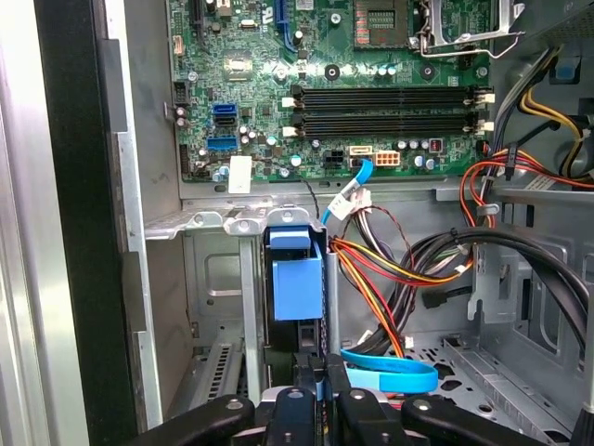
Operator: Distance between the surface at 549,99 and the disk near 295,283 please
Robot: Going straight from the surface at 549,99 to the disk near 295,283 covers 28.9 cm.
Operator: If you measured from the camera, would the disk near 295,283 or the surface at 32,193 be closer?
Robot: In this photo, of the disk near 295,283 and the surface at 32,193, the one closer to the camera is the disk near 295,283.
Operator: what depth is the surface at 103,318 at
Robot: The surface at 103,318 has a depth from the camera of 13.6 cm.
Operator: what depth is the surface at 68,217 at
Robot: Seen from the camera, the surface at 68,217 lies at a depth of 13.0 cm.
Operator: If you measured straight from the surface at 225,195 to the surface at 103,318 with a ruler, what would you get?
Robot: As the crow flies, the surface at 225,195 to the surface at 103,318 is 17.0 cm.
